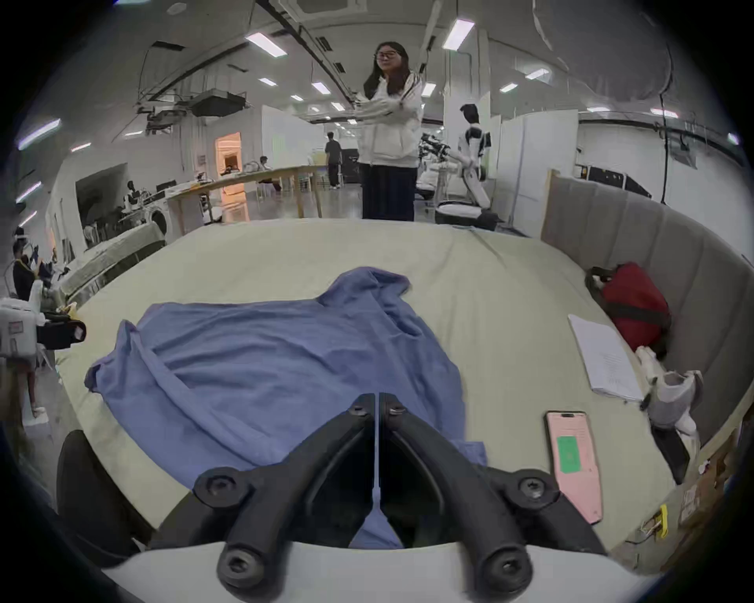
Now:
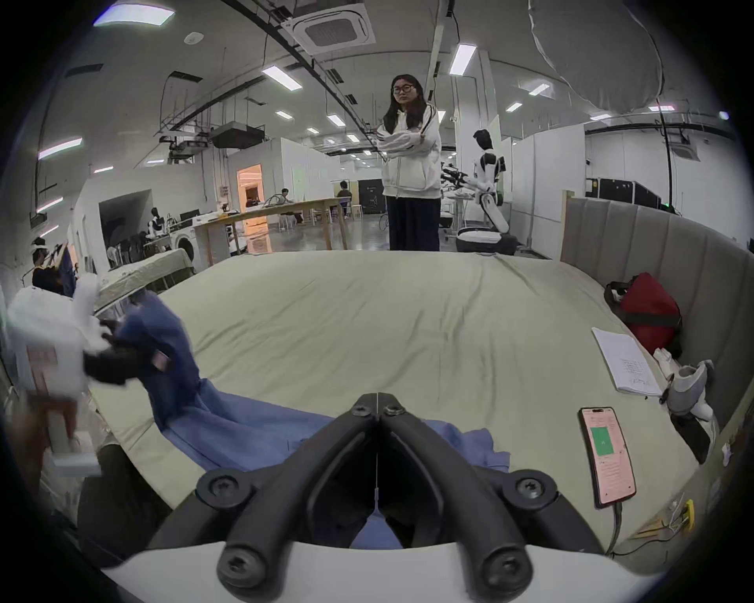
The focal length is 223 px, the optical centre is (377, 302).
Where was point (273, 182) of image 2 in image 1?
[252, 150]
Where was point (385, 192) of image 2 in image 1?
[360, 159]
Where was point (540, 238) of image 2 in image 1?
[522, 216]
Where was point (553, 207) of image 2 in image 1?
[538, 185]
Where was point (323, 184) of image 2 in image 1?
[302, 152]
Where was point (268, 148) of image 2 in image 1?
[249, 116]
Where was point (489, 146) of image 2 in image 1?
[476, 121]
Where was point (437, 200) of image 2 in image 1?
[413, 170]
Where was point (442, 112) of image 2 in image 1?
[432, 85]
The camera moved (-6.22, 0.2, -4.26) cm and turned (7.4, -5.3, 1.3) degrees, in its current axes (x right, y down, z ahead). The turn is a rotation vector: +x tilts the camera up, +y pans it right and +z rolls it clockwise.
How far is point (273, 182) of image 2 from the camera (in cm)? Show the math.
Same point in image 1: (252, 150)
Lens distortion: too large to triangulate
Estimated depth ~ 587.8 cm
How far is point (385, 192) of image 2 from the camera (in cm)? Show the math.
Same point in image 1: (360, 159)
Lens distortion: too large to triangulate
Estimated depth ~ 133.7 cm
